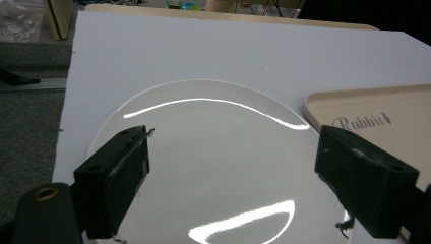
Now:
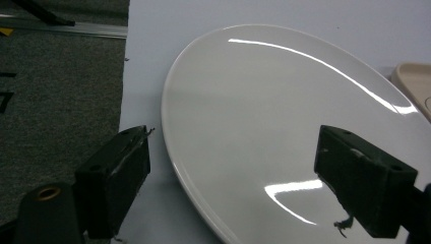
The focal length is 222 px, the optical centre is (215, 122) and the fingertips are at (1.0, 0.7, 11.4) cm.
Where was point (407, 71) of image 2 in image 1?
[313, 99]
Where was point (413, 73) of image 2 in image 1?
[318, 100]
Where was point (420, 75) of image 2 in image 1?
[324, 101]
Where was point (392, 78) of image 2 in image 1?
[303, 107]
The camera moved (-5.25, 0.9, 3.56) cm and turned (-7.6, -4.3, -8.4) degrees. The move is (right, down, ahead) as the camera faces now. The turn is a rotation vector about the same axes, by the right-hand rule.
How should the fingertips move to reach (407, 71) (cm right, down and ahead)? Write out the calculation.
Same point in image 1: (313, 99)
Lens distortion: small
Corrected for the turn = (313, 99) rotated by (7.6, 4.3, 8.4) degrees = (340, 84)
Disparity in x = 340 - 407 = -67 px
Pixels from centre = 340 - 215 = 125 px
Depth = (focal length * move right - pixels from centre * move ahead) / disparity = (222 * (-5.25) - 125 * 3.56) / (-67) = (-1165.5 - 445) / (-67) = -1610.5 / (-67) = 24.0 cm
Right of the camera: about 21.0 cm
Down from the camera: about -5.6 cm
From the fingertips = (right, down, depth) - fingertips = (21.0, -5.6, 24.0) - (1.0, 0.7, 11.4) = (20.0, -6.3, 12.6) cm
Between the fingers? no
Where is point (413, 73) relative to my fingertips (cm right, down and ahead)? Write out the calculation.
Same point in image 1: (318, 100)
Lens distortion: small
Corrected for the turn = (318, 100) rotated by (7.6, 4.3, 8.4) degrees = (346, 86)
Disparity in x = 346 - 413 = -67 px
Pixels from centre = 346 - 215 = 131 px
Depth = (focal length * move right - pixels from centre * move ahead) / disparity = (222 * (-5.25) - 131 * 3.56) / (-67) = (-1165.5 - 466.36) / (-67) = -1631.86 / (-67) = 24.4 cm
Right of the camera: about 22.0 cm
Down from the camera: about -5.4 cm
From the fingertips = (right, down, depth) - fingertips = (22.0, -5.4, 24.4) - (1.0, 0.7, 11.4) = (21.0, -6.1, 13.0) cm
Between the fingers? no
